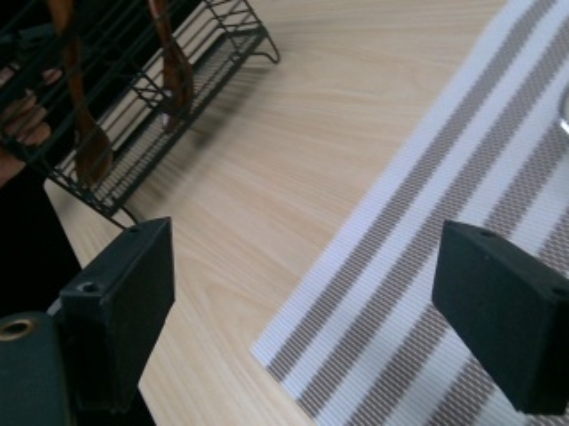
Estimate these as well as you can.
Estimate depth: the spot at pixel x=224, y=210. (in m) Estimated at 0.267 m.
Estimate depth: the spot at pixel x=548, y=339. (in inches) The depth is 2.6 in.
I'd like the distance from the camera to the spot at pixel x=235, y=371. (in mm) 188 mm or so.
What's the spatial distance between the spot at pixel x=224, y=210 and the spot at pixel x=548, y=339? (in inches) Roughly 8.6 in.
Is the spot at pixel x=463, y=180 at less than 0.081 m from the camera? no
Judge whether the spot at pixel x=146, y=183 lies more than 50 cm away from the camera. no
